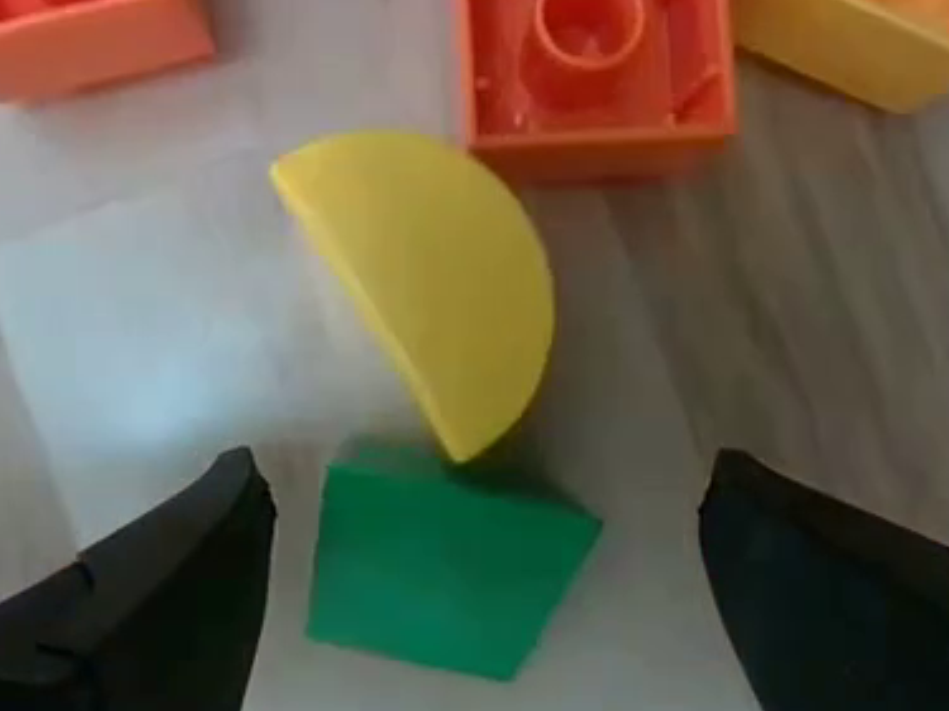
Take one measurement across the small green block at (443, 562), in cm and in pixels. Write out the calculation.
Real size ≈ 2.9 cm
Opposite edges: (320, 532), (564, 593)
Apparent size = √((564 − 320)² + (593 − 532)²) = 252 px
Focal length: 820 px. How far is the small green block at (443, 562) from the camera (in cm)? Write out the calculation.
Distance = focal length × real size / apparent size = 820 × 2.9 / 252 = 9.4 cm
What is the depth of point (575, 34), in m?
0.10
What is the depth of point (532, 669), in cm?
11.5
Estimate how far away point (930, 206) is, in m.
0.12
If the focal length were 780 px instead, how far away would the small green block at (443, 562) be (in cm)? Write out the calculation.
Distance = focal length × real size / apparent size = 780 × 2.9 / 252 = 9.0 cm
